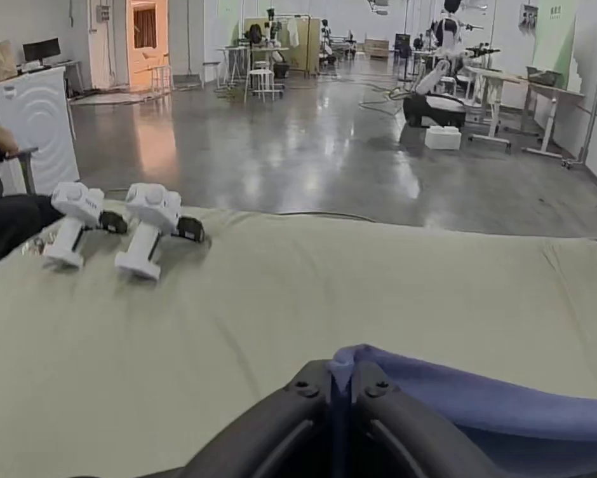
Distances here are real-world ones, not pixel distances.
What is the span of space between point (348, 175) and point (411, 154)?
31.35 inches

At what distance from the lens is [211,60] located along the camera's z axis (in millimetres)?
6027

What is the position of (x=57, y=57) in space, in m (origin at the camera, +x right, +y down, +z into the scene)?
(-4.724, -3.283, 5.361)

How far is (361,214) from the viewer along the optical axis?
202.3 cm

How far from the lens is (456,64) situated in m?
3.381

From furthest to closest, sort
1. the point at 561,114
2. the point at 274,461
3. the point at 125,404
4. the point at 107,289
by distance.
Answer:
1. the point at 561,114
2. the point at 107,289
3. the point at 125,404
4. the point at 274,461

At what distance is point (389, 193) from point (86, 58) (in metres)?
6.414

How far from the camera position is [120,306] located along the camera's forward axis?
64.9 cm

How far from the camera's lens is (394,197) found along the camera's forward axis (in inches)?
88.14

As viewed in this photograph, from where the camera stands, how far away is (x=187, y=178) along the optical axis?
100.16 inches

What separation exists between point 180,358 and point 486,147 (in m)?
3.575

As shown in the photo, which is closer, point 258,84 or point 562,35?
point 562,35

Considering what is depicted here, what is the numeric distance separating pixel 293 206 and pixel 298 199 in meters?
0.096

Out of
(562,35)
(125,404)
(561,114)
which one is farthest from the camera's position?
(561,114)

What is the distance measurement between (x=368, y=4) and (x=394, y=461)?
23.725 feet

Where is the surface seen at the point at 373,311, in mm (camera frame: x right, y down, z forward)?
(135, 133, 640)

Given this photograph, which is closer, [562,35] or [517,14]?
[562,35]

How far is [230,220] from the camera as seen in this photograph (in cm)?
93.5

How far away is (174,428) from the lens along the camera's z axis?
17.11 inches

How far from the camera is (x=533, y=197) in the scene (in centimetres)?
220.7

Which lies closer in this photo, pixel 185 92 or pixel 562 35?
pixel 562 35

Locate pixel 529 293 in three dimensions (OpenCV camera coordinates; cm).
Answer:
(47.8, 12.4, 64.4)

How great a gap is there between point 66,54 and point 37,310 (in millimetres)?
7195
